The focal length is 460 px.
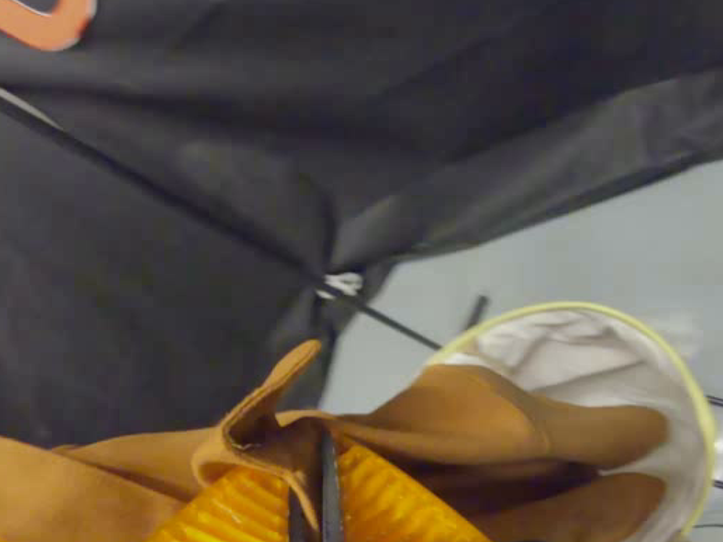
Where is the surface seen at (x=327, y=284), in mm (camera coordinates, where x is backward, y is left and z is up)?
(-1238, 92, -42)

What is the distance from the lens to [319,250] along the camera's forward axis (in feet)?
3.89

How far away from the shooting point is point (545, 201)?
102.2 cm

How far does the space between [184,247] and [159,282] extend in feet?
0.47

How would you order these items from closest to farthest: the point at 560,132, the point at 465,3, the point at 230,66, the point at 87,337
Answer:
the point at 465,3 < the point at 230,66 < the point at 560,132 < the point at 87,337

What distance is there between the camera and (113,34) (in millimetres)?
621

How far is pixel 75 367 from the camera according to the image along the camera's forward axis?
1007 millimetres

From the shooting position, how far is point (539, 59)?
673mm

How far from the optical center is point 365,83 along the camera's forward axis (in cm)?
76.1

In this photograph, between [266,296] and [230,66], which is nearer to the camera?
[230,66]

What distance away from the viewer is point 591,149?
864 millimetres

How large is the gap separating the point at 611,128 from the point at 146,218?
1027 mm

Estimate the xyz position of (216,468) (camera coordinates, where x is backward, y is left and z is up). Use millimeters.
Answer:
(-119, 42, -68)

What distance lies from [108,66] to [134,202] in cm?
33.6

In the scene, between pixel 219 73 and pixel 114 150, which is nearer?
pixel 219 73

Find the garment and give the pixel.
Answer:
(510,434)

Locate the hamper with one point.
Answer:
[699,406]

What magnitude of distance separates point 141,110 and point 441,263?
0.94 meters

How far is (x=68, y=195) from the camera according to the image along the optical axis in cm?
78.7
